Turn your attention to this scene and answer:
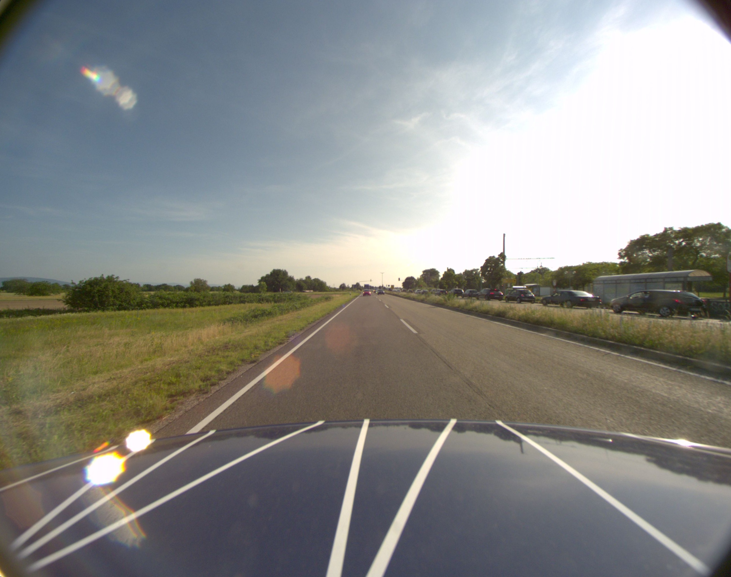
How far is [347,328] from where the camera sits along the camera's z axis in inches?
435

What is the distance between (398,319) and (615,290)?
23451 millimetres

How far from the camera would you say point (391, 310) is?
1915cm

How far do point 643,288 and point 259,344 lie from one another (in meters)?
29.1

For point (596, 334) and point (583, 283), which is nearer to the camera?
point (596, 334)

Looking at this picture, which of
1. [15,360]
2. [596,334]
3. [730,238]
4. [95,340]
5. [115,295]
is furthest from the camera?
[730,238]

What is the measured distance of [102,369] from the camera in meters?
7.13

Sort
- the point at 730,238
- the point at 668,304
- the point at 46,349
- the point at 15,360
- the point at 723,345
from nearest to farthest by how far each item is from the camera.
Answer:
1. the point at 723,345
2. the point at 15,360
3. the point at 46,349
4. the point at 668,304
5. the point at 730,238

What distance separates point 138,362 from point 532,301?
100 ft

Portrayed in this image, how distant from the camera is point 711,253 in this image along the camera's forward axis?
28.4 m

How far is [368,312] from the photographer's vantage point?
1845cm

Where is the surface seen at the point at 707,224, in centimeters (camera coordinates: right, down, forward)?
(4006, -783, 3021)

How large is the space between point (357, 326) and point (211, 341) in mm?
6267

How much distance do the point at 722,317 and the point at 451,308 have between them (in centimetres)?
1363

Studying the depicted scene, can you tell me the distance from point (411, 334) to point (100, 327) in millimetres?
19434

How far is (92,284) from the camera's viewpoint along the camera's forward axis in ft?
90.5

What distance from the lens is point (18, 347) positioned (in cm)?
1071

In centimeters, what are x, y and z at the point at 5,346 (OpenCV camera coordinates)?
(-1497, 229, 1063)

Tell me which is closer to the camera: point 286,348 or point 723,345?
point 723,345

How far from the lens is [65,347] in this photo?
1118cm

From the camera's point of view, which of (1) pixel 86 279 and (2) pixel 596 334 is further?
(1) pixel 86 279

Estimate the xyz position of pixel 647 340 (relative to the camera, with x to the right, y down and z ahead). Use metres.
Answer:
(6.05, 1.05, 5.53)

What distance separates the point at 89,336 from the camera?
12.9m
